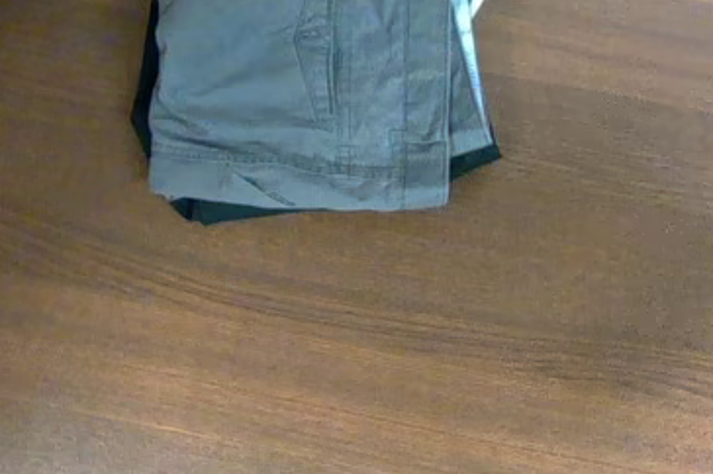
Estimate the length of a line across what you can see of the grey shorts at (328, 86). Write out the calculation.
Actual size ~ 26.1 cm
Edges: (155, 86), (480, 86)
Size in the image = 480 - 155 = 325 px
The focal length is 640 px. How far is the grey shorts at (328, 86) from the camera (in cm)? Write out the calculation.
Distance = focal length * actual size / size in the image = 640 * 26.1 / 325 = 51.4 cm
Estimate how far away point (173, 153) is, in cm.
50.8
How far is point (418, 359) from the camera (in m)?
0.523
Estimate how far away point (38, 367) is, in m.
0.513
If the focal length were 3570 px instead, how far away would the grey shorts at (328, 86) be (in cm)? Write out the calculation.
Distance = focal length * actual size / size in the image = 3570 * 26.1 / 325 = 286.7 cm
